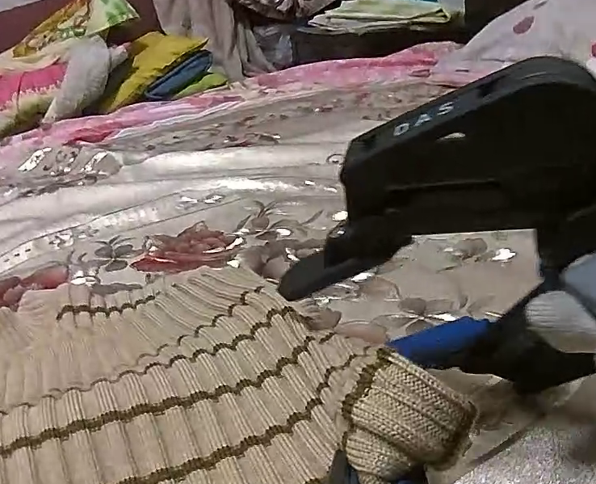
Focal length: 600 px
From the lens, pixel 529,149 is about 17.5 cm away.
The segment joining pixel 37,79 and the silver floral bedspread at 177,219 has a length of 126.7 cm.
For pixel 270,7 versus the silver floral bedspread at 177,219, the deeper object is pixel 270,7.
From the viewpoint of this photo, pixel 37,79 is 152.1 cm away.
